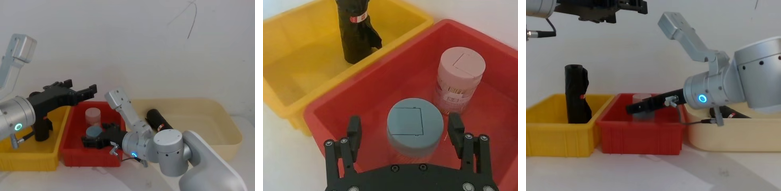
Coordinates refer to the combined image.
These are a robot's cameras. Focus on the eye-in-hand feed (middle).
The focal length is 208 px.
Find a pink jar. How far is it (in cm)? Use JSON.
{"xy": [460, 76], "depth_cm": 21.8}
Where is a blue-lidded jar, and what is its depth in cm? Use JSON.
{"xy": [415, 126], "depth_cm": 17.4}
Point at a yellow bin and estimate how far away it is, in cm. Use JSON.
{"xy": [290, 39], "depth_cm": 33.9}
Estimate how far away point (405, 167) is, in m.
0.11
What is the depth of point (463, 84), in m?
0.22
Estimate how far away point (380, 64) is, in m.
0.24
